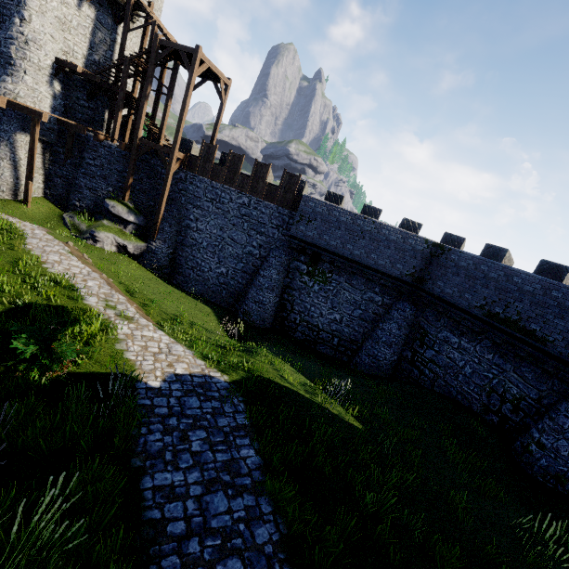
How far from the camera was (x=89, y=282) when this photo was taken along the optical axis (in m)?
12.3

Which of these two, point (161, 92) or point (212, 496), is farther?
point (161, 92)

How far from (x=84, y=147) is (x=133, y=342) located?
1880 cm

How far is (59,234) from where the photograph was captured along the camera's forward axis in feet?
60.5

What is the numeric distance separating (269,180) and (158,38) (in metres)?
10.7

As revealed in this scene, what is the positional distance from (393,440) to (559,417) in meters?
6.56

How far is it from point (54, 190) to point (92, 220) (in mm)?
4070

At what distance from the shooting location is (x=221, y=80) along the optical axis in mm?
20439

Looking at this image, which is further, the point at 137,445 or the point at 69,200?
the point at 69,200

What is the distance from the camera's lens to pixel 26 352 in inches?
261

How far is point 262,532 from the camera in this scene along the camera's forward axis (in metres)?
5.57

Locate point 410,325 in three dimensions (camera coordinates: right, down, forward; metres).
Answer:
(7.25, 2.33, 16.96)

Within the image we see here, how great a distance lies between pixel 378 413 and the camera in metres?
11.2

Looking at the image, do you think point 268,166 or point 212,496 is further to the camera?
point 268,166

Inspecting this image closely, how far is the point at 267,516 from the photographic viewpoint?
589 cm

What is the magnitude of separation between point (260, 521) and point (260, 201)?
16792 millimetres

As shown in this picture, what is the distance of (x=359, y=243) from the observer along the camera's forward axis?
17367 mm

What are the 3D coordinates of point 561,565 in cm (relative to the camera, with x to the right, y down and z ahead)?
(704, 714, 745)

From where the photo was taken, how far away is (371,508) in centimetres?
688

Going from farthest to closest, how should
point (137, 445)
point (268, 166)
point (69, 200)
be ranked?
1. point (69, 200)
2. point (268, 166)
3. point (137, 445)

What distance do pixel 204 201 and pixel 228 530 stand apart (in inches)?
733

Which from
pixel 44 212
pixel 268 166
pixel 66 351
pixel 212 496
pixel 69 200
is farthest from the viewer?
pixel 69 200

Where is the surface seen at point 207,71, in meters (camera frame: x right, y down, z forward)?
(-5.09, -14.18, 19.85)
